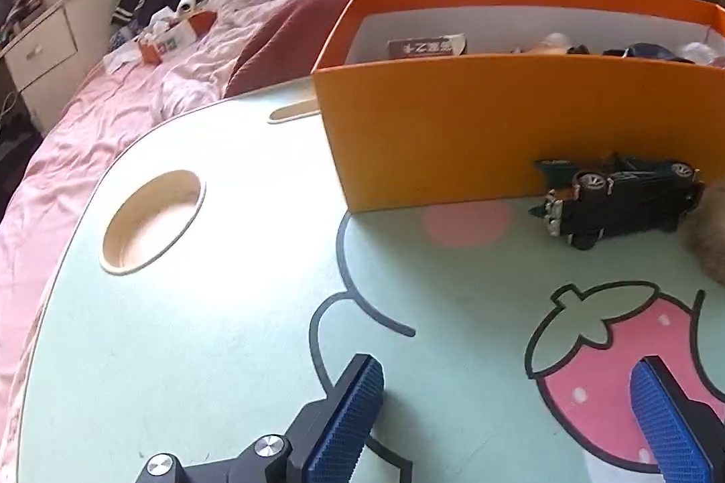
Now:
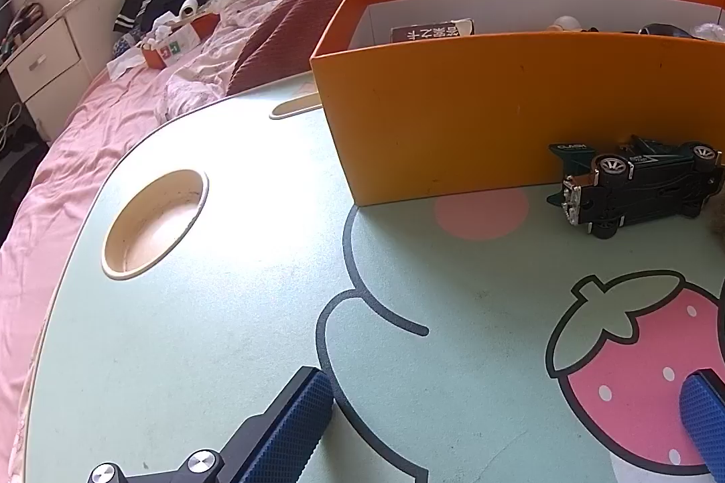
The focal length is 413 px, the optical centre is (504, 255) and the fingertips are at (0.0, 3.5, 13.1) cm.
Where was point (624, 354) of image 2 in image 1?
[598, 359]
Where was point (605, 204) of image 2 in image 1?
[585, 217]
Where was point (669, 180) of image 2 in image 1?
[648, 196]
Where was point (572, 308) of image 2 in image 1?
[551, 314]
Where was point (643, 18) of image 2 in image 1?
[631, 36]
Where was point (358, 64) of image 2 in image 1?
[356, 79]
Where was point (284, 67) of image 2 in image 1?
[282, 71]
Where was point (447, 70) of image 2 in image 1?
[440, 88]
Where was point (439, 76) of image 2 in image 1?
[432, 93]
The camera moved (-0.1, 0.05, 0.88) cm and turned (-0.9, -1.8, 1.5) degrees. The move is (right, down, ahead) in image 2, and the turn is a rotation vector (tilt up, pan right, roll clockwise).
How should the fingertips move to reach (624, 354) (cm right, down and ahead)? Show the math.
Match in image 1: (598, 359)
Lens distortion: too large to triangulate
Estimated depth: about 12.1 cm
Right of the camera: about 3.7 cm
Down from the camera: about 3.1 cm
Offset = (right, down, depth) - fingertips = (3.7, 3.1, 12.1) - (0.0, 3.5, 13.1) = (3.7, -0.4, -1.0) cm
Between the fingers? maybe
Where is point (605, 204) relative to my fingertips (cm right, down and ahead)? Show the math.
Match in image 1: (585, 217)
Lens distortion: small
Without the rotation = (585, 217) rotated by (0.9, 1.8, -1.5) degrees = (598, 208)
Parallax in x = 598 - 605 = -7 px, too small to triangulate
Estimated depth: about 13.9 cm
Right of the camera = (x - centre x) * depth / focal length = (605 - 504) * 13.9 / 413 = 3.4 cm
Down from the camera = (y - centre y) * depth / focal length = (204 - 255) * 13.9 / 413 = -1.7 cm
Offset = (right, down, depth) - fingertips = (3.4, -1.7, 13.9) - (0.0, 3.5, 13.1) = (3.4, -5.2, 0.8) cm
Between the fingers? no
